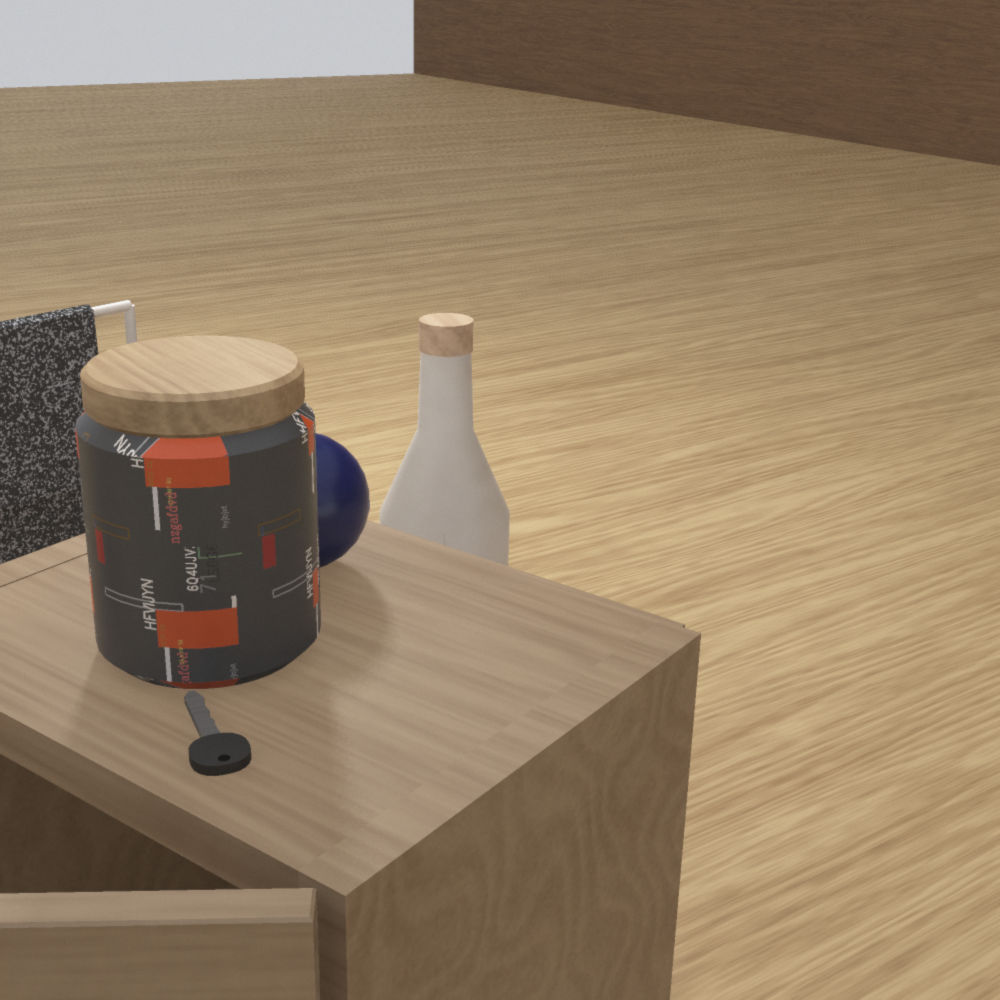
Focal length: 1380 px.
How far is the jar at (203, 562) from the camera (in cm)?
48.6
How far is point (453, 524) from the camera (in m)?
0.769
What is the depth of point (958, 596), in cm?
114.5
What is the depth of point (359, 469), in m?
0.555
